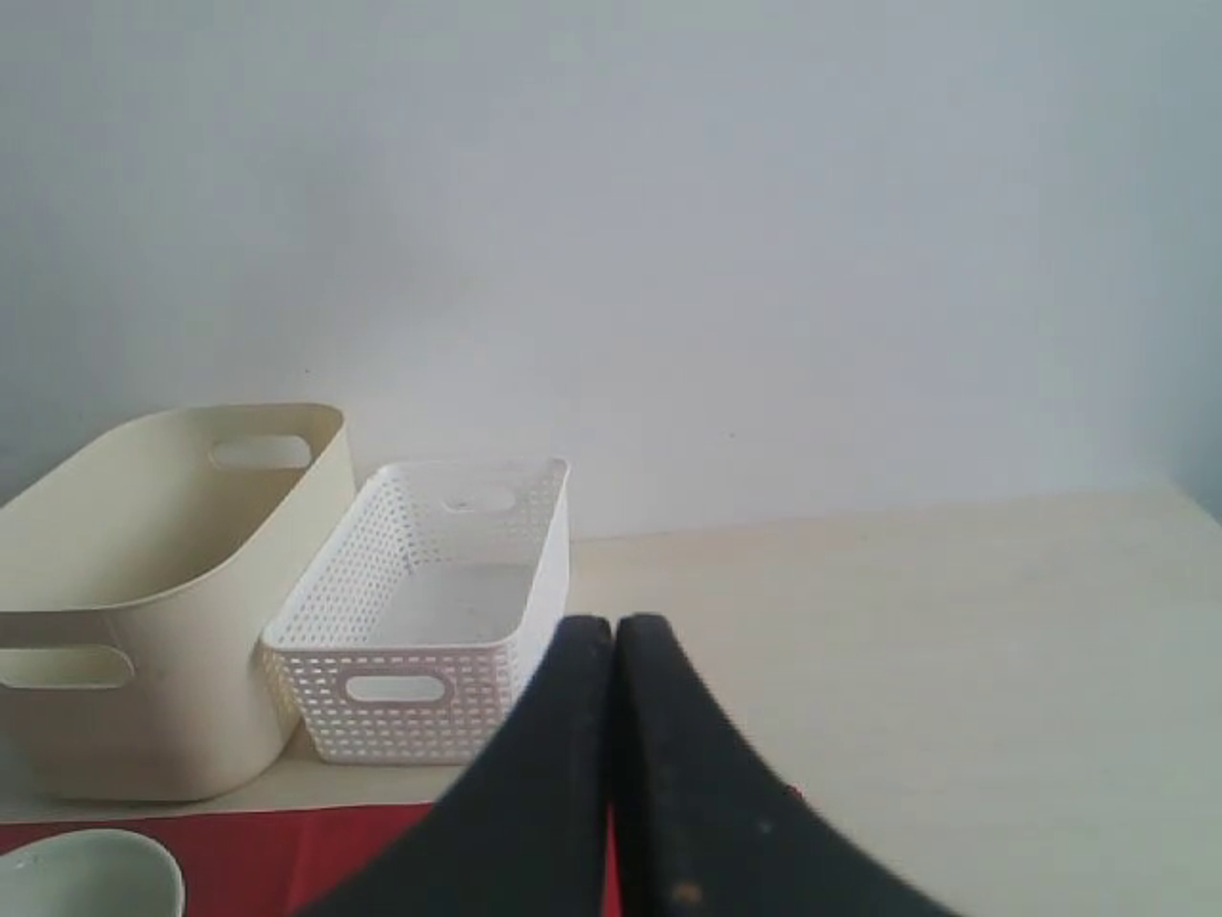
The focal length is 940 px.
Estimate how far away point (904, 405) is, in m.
0.687
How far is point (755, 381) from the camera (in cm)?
67.7
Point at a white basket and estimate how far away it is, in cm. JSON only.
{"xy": [384, 660], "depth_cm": 49.4}
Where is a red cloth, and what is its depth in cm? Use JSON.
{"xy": [252, 864], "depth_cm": 47.3}
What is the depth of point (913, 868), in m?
0.450
